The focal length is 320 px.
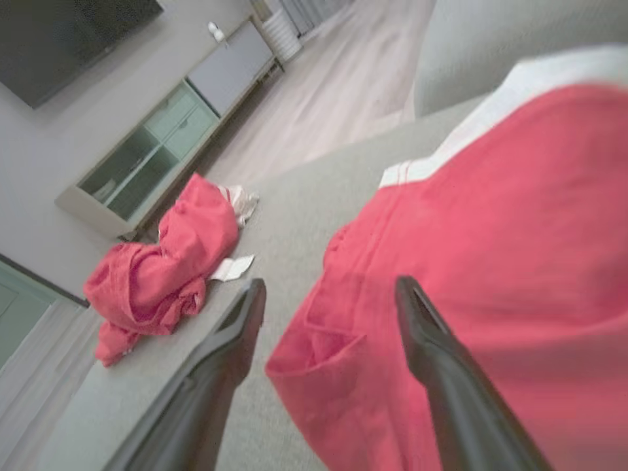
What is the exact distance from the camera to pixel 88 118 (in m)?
2.073

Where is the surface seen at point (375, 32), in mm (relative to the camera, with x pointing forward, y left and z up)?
(2083, -383, 1266)

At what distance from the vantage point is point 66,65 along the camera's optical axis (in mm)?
1939

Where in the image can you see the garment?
(527, 261)

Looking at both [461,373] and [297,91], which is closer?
[461,373]

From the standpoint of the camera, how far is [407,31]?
5.649 feet

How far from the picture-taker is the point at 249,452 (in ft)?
0.563

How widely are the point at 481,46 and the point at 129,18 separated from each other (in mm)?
2646

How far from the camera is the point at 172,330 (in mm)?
310

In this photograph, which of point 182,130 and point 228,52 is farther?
point 228,52

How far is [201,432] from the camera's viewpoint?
0.058 meters

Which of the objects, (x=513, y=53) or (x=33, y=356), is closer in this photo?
(x=513, y=53)

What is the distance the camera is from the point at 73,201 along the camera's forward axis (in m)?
1.781

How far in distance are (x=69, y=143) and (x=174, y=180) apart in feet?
2.002

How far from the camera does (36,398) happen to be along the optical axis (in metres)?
1.526

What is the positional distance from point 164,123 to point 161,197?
46.0cm

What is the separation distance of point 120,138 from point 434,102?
194.5 centimetres

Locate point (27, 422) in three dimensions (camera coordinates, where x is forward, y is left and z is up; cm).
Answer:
(143.1, 135.0, -87.4)
